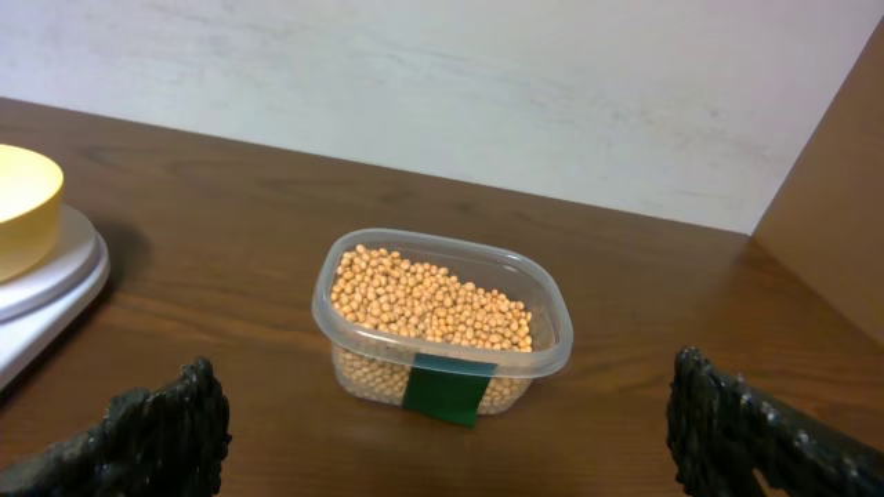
<question>How big is the gap between the gripper tips and the white scale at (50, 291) (mm)? Tell me briefly.</question>
<answer>It's 288 millimeters.</answer>
<question>Does the pale yellow bowl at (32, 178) lie on the left-hand or right-hand side of the gripper? Tell me briefly.</question>
<answer>The pale yellow bowl? left.</answer>
<question>Along the tool's pointing axis, how far past the tip is the pale yellow bowl (mm)? Tell me briefly.</question>
<answer>Around 201 millimeters forward.</answer>
